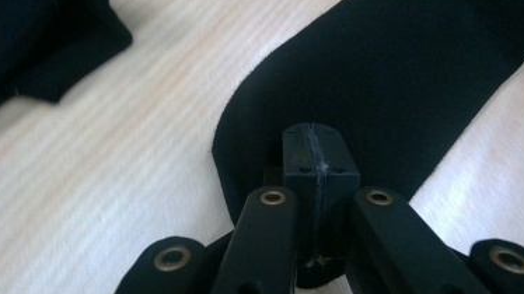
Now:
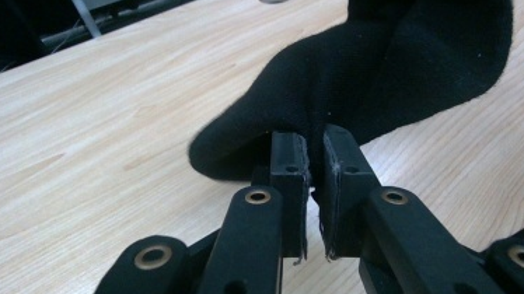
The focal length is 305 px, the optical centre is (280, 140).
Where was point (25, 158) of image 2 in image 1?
out of view
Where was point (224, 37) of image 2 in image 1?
out of view
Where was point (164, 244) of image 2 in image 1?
on the gripper
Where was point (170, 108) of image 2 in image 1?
out of view
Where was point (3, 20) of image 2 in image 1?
out of view
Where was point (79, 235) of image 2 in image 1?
out of view
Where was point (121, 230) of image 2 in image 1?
out of view
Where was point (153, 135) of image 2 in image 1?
out of view
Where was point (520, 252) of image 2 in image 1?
on the gripper
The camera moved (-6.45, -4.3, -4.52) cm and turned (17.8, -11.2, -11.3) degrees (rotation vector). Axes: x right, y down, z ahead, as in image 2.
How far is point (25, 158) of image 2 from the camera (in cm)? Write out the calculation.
In image 1: out of view, so can't triangulate
Estimated depth ≈ 25.3 cm
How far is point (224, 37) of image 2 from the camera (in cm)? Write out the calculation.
In image 1: out of view, so can't triangulate
Estimated depth ≈ 36.7 cm
